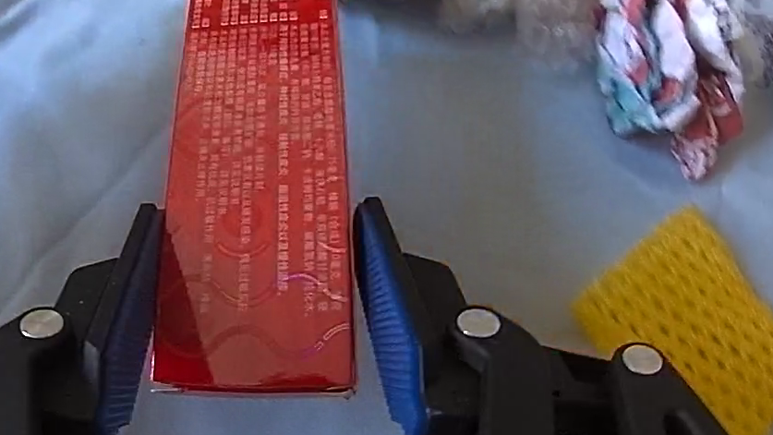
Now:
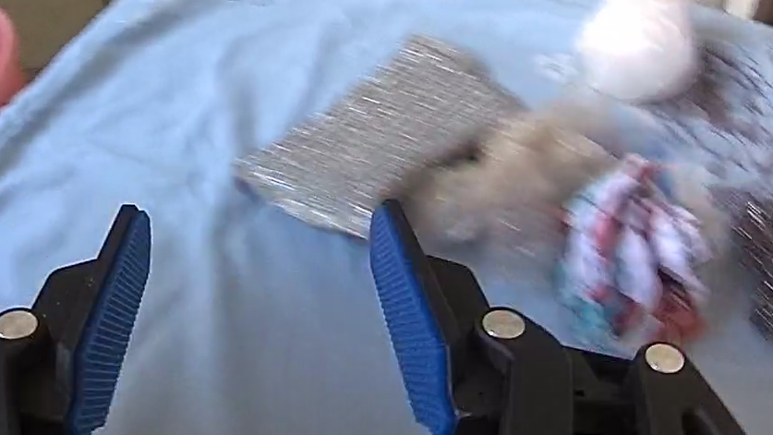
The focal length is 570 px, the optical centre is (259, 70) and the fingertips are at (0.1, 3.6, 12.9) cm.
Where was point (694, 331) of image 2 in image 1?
[732, 128]
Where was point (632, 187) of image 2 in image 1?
out of view
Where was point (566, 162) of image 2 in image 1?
out of view
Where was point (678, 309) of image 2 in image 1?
[715, 100]
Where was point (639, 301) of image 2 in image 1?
[676, 78]
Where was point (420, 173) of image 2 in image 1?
out of view
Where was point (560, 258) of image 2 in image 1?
[595, 40]
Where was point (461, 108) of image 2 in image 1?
out of view
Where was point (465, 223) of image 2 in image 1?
out of view
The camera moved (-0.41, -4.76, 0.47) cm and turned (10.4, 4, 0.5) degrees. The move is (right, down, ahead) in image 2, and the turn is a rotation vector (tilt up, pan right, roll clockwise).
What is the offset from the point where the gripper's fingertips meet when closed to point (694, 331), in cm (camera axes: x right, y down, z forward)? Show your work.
Same point in image 1: (732, 128)
Lens distortion: too large to triangulate
Depth by eye ≈ 14.2 cm
Right of the camera ≈ 15.5 cm
Down from the camera ≈ 9.3 cm
Offset = (right, down, depth) - fingertips = (15.5, 9.3, 14.2) - (0.1, 3.6, 12.9) = (15.4, 5.7, 1.3) cm
Is that point where the fingertips would close? no
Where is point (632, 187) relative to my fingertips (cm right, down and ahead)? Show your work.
Same point in image 1: out of view, so can't triangulate
Depth by eye ≈ 15.8 cm
Right of the camera ≈ 12.5 cm
Down from the camera ≈ 3.9 cm
Offset = (right, down, depth) - fingertips = (12.5, 3.9, 15.8) - (0.1, 3.6, 12.9) = (12.4, 0.3, 2.9) cm
Is that point where the fingertips would close? no
